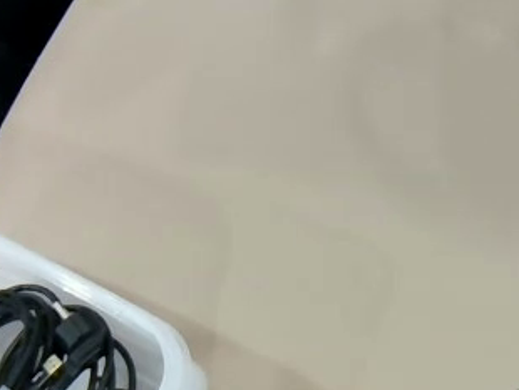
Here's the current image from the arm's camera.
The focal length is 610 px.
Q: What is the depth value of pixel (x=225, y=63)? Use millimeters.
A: 591
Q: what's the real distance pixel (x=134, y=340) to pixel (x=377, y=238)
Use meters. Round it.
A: 0.22
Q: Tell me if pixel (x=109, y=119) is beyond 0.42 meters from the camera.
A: yes
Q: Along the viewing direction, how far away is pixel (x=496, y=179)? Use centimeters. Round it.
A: 47
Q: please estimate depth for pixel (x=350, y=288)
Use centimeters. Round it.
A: 47
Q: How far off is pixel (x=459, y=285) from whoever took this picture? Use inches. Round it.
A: 18
